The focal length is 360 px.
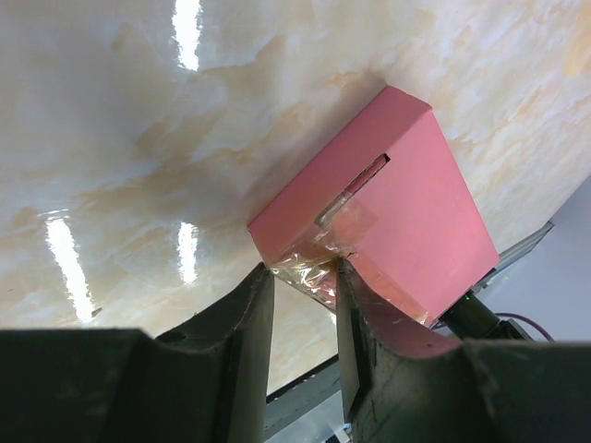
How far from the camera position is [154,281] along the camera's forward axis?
13.8cm

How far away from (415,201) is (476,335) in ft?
1.479

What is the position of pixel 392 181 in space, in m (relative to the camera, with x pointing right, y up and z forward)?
(0.034, 0.015, 0.134)

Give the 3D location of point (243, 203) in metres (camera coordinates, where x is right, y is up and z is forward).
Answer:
(-0.022, 0.007, 0.137)

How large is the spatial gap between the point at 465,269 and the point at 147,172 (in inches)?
6.84

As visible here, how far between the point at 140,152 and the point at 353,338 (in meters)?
0.074

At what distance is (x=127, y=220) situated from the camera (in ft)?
0.366

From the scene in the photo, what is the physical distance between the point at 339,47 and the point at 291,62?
0.018 meters

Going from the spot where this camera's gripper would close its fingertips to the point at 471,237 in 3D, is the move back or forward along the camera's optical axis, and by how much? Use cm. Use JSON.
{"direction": "forward", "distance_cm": 3.7}

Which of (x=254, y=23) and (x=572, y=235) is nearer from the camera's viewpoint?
(x=254, y=23)

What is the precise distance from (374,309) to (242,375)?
38 mm

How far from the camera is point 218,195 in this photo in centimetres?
12.7

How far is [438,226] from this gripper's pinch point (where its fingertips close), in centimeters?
6.7

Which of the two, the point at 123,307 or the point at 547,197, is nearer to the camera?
the point at 123,307

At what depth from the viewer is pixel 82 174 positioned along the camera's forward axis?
0.094 m

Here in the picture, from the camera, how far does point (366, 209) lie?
0.136 m

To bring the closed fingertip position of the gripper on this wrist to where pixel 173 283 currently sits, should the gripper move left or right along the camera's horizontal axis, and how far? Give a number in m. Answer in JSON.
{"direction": "left", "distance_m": 0.052}

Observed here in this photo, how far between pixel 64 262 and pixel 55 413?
94 millimetres

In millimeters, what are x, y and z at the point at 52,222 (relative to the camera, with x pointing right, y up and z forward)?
(-68, 0, 97)

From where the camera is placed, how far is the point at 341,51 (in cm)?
11.6

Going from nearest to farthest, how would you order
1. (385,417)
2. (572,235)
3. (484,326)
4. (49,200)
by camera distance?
(385,417), (49,200), (484,326), (572,235)

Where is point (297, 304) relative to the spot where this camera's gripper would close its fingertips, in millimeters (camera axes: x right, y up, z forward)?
(-3, -34, 83)

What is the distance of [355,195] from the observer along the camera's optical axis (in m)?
0.129

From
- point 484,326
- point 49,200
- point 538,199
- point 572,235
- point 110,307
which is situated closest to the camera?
point 49,200

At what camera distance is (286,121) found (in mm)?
123

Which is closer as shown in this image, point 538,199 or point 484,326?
point 538,199

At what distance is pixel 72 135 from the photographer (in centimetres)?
8.5
